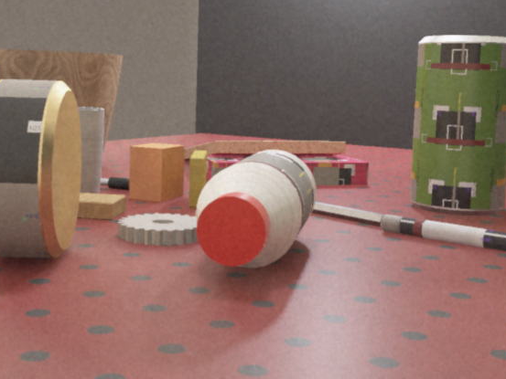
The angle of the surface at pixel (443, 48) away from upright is 0 degrees.
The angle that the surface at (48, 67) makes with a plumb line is 7 degrees.
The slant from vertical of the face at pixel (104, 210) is 0 degrees.
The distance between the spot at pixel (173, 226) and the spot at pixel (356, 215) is 13.1 cm.
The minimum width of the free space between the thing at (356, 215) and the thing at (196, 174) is 7.2 cm.
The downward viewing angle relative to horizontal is 8 degrees.
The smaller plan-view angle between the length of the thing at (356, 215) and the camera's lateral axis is 45 degrees.
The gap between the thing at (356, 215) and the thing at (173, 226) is 9.9 cm.
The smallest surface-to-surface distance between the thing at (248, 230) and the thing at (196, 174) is 7.7 cm.
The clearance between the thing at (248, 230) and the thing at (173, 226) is 1.2 cm.
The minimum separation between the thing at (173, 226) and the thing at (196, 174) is 6.8 cm.
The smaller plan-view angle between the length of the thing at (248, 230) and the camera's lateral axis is 79 degrees.
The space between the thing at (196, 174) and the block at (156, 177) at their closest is 0.7 cm.
